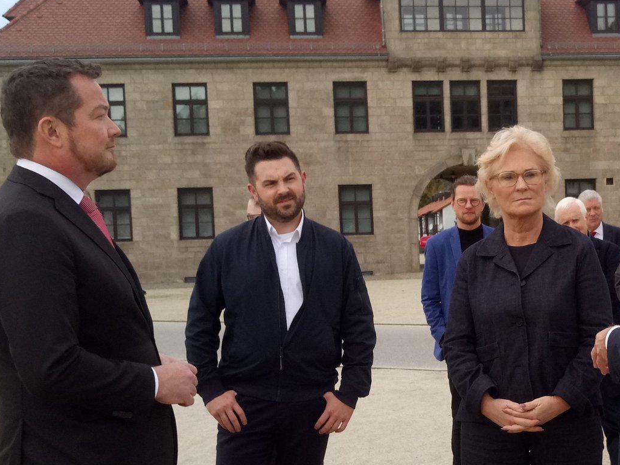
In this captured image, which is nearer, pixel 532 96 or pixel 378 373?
pixel 378 373

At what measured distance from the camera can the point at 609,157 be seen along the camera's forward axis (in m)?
30.4

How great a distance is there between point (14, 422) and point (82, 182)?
760mm

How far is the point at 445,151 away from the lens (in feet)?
101

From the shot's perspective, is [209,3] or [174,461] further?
[209,3]

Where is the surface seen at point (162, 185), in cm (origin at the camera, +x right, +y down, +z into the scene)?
(-506, -162, 3087)

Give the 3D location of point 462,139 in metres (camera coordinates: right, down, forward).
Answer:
(5.52, -3.37, 30.82)

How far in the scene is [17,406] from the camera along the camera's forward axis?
8.53 feet

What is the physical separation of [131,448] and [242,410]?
138cm

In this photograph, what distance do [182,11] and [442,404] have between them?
2552 cm

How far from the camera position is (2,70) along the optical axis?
3037cm

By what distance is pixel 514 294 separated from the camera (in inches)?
128

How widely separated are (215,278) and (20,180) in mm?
1681

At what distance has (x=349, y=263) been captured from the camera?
172 inches

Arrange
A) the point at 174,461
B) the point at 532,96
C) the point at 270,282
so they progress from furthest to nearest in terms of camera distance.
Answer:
the point at 532,96 → the point at 270,282 → the point at 174,461

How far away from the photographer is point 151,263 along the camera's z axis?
102ft

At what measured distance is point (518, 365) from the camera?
3.24 m

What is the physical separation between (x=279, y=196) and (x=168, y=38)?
91.8ft

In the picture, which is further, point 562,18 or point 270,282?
point 562,18

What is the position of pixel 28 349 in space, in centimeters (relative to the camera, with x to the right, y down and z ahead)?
(-76, 32, 245)

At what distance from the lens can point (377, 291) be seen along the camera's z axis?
80.3 feet

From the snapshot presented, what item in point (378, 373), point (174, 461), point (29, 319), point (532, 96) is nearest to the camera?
point (29, 319)

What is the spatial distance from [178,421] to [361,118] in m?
23.3
